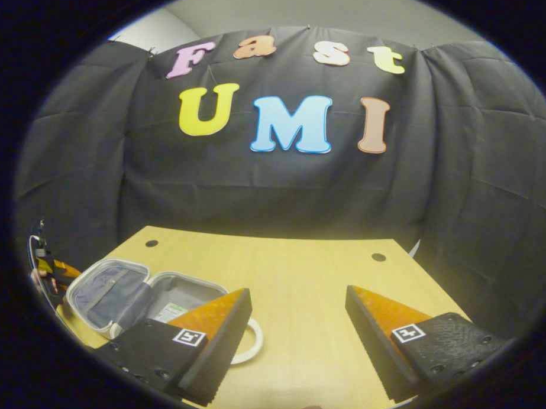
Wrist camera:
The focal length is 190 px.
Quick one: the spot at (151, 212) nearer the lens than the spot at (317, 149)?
No.
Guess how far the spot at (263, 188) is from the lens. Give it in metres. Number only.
0.848
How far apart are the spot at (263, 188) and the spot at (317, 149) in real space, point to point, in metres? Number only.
0.313
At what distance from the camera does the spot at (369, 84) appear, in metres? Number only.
0.650
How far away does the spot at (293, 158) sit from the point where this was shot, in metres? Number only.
0.799
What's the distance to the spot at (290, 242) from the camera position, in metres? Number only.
0.718
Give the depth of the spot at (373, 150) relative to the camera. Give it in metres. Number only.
0.738
